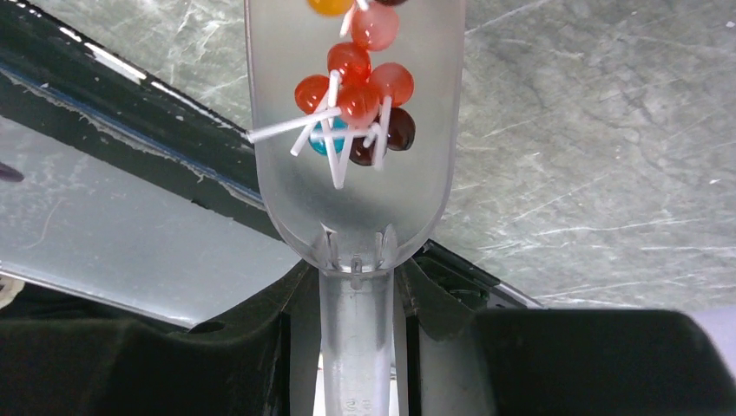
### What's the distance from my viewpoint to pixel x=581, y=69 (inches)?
Roughly 8.4 in.

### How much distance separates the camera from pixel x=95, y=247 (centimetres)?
45.9 cm from the camera.

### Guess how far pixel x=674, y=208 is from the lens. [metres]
Depth: 0.302 m.

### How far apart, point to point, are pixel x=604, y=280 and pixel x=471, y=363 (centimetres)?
Somewhere around 45.2 cm.

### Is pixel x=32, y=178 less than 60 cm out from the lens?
yes

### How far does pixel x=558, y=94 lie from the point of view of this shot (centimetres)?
The camera is 22.7 cm from pixel x=558, y=94.

